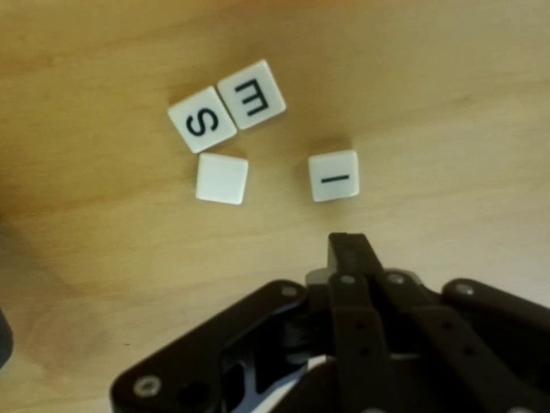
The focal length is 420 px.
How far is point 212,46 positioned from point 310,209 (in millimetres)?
75

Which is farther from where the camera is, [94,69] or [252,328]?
[94,69]

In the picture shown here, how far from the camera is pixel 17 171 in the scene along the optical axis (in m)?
0.161

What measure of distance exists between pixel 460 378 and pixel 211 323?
2.26 inches

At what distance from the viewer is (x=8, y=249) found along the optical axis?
18.1cm

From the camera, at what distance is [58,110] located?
0.150 meters

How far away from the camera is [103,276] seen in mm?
192

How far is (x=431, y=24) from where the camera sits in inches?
5.58

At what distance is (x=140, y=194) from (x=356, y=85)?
0.094 meters

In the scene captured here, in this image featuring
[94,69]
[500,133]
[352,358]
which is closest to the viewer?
[352,358]

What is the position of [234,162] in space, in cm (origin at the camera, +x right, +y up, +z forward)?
(-1.5, 1.7, 16.0)

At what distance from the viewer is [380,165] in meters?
0.170

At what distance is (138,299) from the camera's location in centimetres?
20.1

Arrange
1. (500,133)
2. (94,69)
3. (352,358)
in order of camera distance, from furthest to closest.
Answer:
(500,133) → (94,69) → (352,358)

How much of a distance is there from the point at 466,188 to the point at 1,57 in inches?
7.10

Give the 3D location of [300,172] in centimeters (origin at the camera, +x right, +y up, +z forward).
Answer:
(1.0, 1.4, 16.9)

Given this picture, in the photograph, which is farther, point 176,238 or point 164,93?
point 176,238

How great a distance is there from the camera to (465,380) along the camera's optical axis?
0.258 feet

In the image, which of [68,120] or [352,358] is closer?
[352,358]

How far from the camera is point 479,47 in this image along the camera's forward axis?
147 millimetres

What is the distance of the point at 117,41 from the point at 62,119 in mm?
36

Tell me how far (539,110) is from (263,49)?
0.108 m

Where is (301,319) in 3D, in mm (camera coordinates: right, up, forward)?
(7, -32, 119)
